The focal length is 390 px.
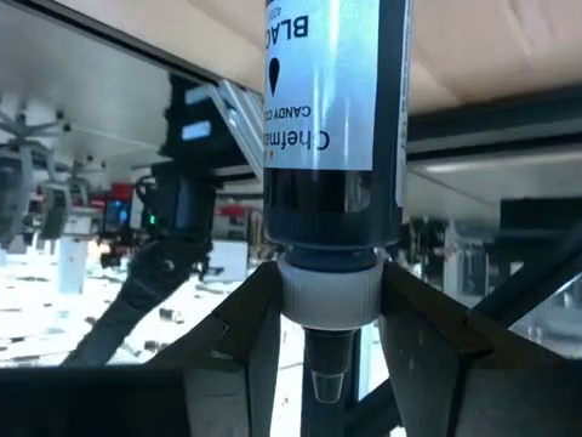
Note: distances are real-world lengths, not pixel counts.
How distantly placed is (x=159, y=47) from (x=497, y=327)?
190 millimetres

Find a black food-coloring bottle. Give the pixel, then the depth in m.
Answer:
[331,135], 0.085 m

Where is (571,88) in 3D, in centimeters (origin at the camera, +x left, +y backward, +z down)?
(-14.2, -19.5, -6.6)

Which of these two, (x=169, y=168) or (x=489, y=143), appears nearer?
(x=489, y=143)

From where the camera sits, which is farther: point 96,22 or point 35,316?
point 35,316

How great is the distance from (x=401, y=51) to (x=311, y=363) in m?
0.08

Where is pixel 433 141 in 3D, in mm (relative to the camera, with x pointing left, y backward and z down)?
(-96, -265, -52)

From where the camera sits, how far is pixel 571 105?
204 mm

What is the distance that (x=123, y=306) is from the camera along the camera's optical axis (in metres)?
0.44

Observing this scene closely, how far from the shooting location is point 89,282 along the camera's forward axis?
3.66m

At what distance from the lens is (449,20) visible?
0.492 feet

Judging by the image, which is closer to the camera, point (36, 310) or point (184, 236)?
point (184, 236)

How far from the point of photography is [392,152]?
8.9cm

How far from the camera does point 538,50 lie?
0.16 m

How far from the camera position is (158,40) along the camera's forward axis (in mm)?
186

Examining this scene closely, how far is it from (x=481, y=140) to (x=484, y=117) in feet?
0.07

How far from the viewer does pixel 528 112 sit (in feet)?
0.71

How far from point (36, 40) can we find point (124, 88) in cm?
7.1
